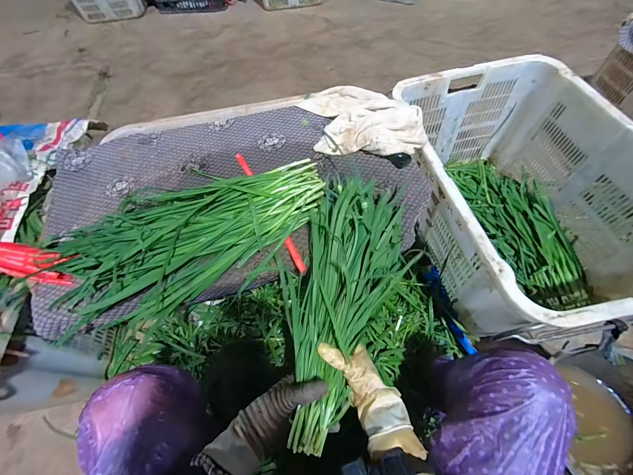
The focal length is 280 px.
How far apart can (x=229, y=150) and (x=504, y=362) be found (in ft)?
2.134

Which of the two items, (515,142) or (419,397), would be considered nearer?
(419,397)

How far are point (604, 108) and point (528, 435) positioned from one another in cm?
80.6

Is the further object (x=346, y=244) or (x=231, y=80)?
(x=231, y=80)

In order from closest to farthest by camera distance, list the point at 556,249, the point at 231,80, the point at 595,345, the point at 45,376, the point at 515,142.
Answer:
the point at 595,345 < the point at 45,376 < the point at 556,249 < the point at 515,142 < the point at 231,80

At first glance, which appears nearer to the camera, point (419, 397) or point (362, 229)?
point (362, 229)

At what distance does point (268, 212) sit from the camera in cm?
51.2

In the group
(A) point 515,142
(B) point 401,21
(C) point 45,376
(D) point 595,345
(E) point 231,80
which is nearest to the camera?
(D) point 595,345

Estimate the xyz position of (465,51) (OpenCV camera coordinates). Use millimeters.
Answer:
(815, -1012, 1546)

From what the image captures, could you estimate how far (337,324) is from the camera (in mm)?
438

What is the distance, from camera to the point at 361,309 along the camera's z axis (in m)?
0.464

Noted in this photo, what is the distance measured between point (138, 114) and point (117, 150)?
0.957 meters

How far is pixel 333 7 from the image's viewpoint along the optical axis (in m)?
1.998

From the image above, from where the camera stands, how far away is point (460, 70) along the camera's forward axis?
81.0 centimetres

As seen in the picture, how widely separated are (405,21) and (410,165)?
5.568ft

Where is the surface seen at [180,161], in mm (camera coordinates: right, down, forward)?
(-320, -177, 663)

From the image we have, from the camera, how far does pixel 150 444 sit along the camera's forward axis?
0.350m

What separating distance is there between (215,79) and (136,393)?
5.414 feet

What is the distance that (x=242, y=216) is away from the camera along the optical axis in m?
0.502

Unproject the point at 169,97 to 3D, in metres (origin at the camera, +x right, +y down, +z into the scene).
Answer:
(-0.798, -0.753, 1.530)

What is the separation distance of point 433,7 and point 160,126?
6.664ft

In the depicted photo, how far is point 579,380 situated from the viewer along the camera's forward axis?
24.44 inches

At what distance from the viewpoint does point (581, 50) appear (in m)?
1.508
